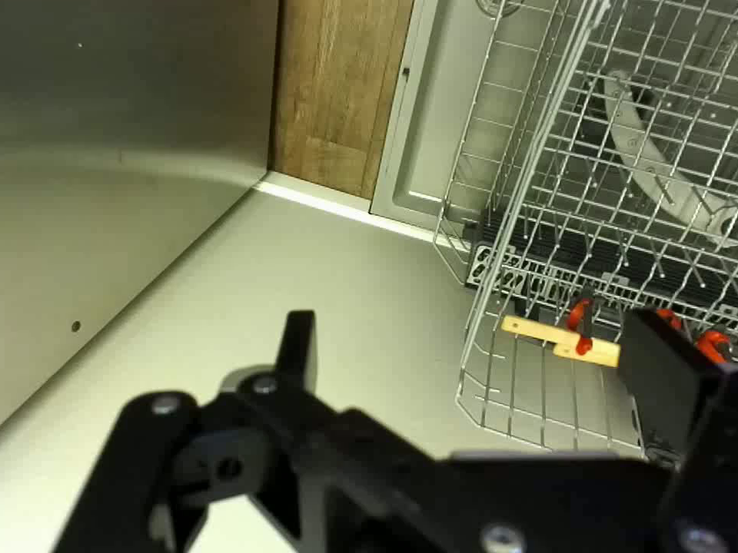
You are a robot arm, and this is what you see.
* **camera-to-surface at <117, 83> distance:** 67.5 cm
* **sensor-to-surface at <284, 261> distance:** 109.3 cm
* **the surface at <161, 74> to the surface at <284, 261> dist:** 42.6 cm
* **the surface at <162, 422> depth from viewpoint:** 10.1 cm
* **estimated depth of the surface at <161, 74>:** 76.6 cm
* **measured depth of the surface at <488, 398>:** 73.9 cm
